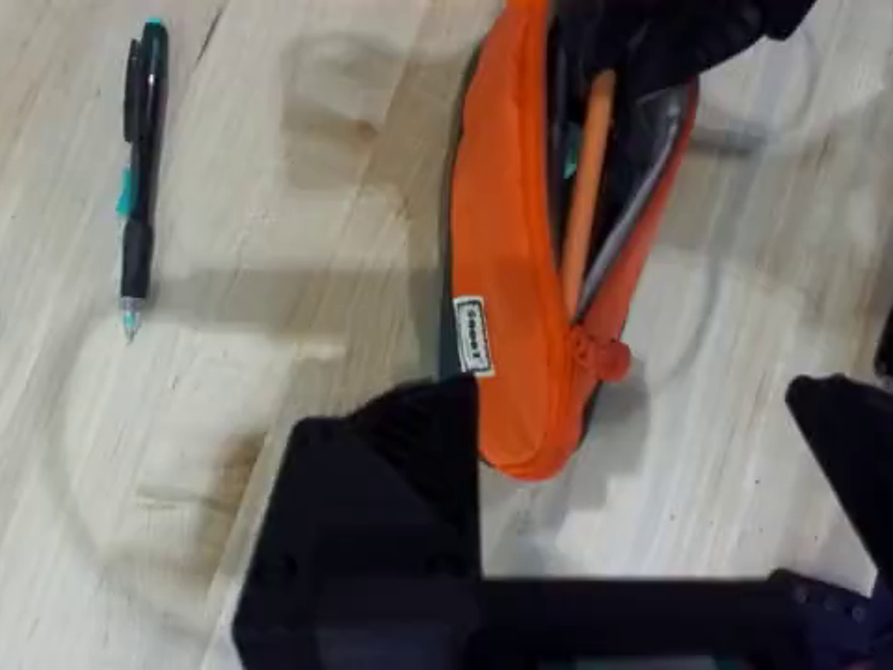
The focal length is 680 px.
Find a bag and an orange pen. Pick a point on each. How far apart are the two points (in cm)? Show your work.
Bag: pixel (516, 317), depth ≈ 28.0 cm
Orange pen: pixel (585, 168), depth ≈ 26.8 cm
Difference across the image ≈ 6.4 cm
Depth difference = 28.0 - 26.8 = 1.2 cm
Distance = √(difference across the image² + depth difference²) = √(6.4² + 1.2²) = 6.5 cm
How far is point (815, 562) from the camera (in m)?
0.393
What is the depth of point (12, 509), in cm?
30.2
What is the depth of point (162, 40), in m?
0.315
